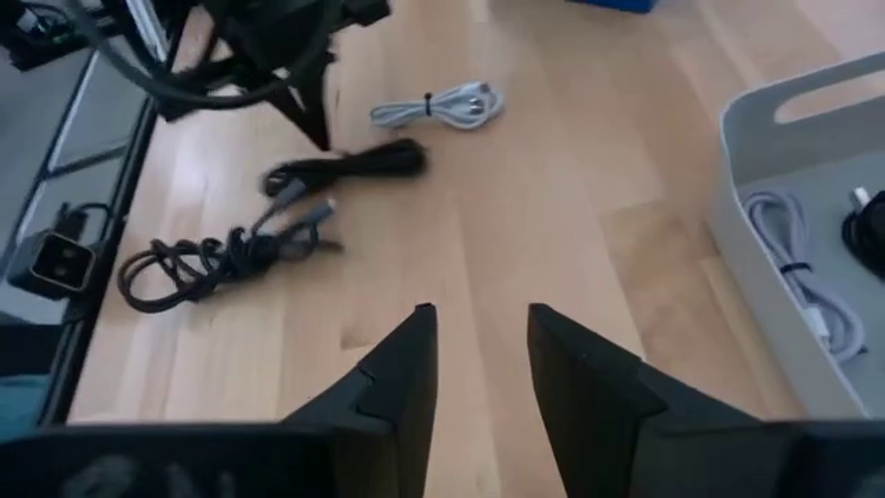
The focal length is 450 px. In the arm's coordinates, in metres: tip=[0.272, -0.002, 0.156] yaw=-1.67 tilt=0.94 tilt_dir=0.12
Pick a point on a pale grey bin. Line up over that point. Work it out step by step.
Pale grey bin: at (816, 157)
Going straight down, the gripper lands at: (547, 433)
Offset right in the picture ≈ 0.175 m
Offset up in the picture ≈ 0.142 m
Picture right, in the arm's axes = (cos(yaw), sin(yaw)) = (cos(-1.67), sin(-1.67)) = (-0.099, -0.995)
Picture up, in the arm's axes = (-sin(yaw), cos(yaw)) = (0.995, -0.099)
Move = offset right · picture right + offset up · picture up = 0.175 · (-0.099, -0.995) + 0.142 · (0.995, -0.099) = (0.124, -0.188) m
Goal = tip + move = (0.272, -0.002) + (0.124, -0.188) = (0.396, -0.190) m
Length of the move = √(0.124² + (-0.188)²) = 0.225 m
Lined up already (within 0.02 m)? 0.225 ≥ 0.02, so no
